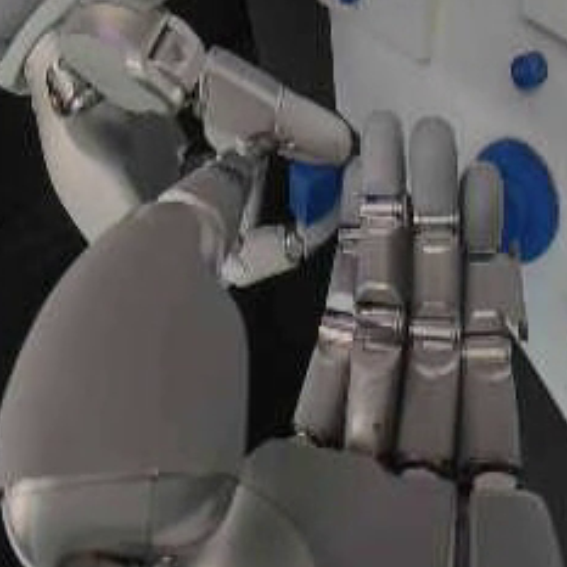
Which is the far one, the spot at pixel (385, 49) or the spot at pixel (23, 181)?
The spot at pixel (23, 181).
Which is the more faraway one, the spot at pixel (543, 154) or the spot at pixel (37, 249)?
The spot at pixel (37, 249).
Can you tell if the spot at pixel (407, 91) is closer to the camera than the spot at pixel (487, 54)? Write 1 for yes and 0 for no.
0
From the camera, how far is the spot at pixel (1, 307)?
91.2 centimetres.
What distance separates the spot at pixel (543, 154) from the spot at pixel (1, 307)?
137.7 centimetres.
